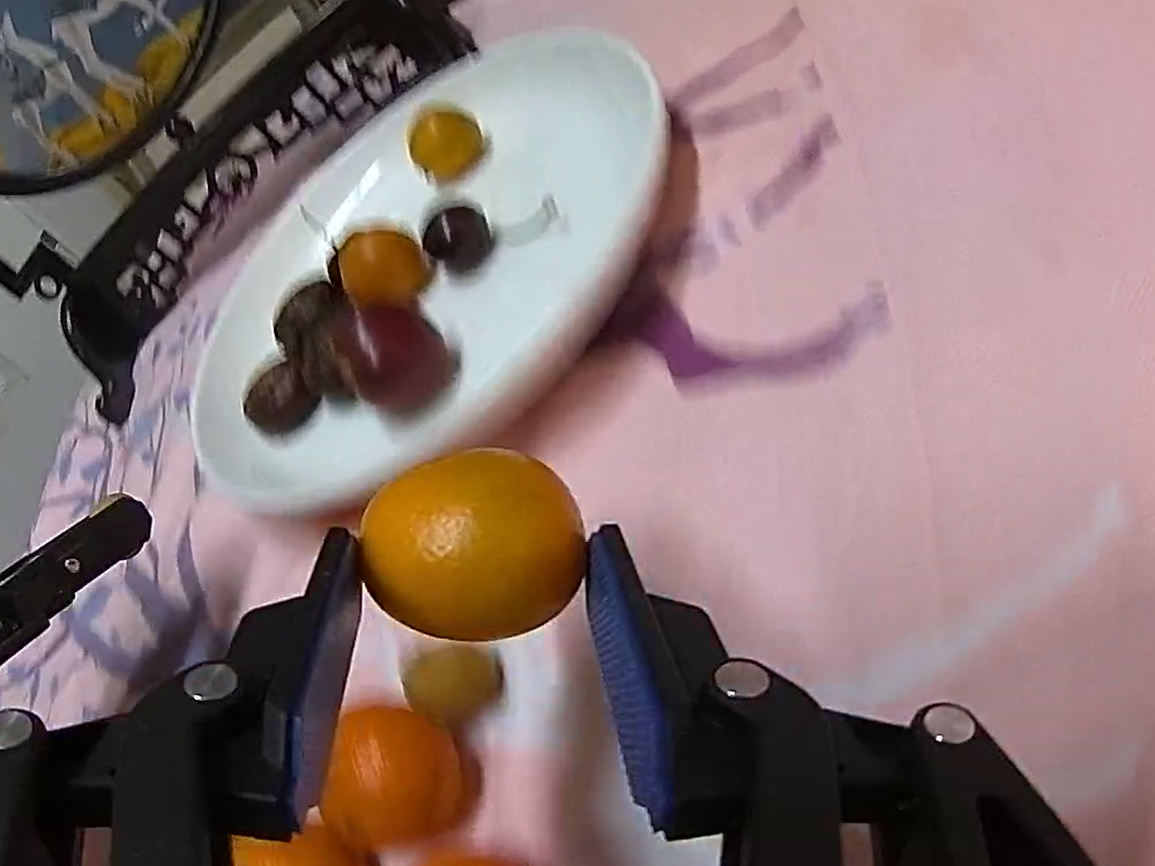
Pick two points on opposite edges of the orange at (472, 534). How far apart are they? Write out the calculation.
Physical size ≈ 3.4 cm
Opposite edges: (461, 451), (487, 641)
Size in pixels = √((487 - 461)² + (641 - 451)²) = 192 px
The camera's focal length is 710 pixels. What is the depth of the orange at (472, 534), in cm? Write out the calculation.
Distance from the camera = focal length × physical size / size in pixels = 710 × 3.4 / 192 = 12.6 cm
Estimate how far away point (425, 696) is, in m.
0.174
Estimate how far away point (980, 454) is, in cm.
13.3
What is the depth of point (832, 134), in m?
0.214
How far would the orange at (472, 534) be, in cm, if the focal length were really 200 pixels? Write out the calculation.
Distance from the camera = focal length × physical size / size in pixels = 200 × 3.4 / 192 = 3.5 cm
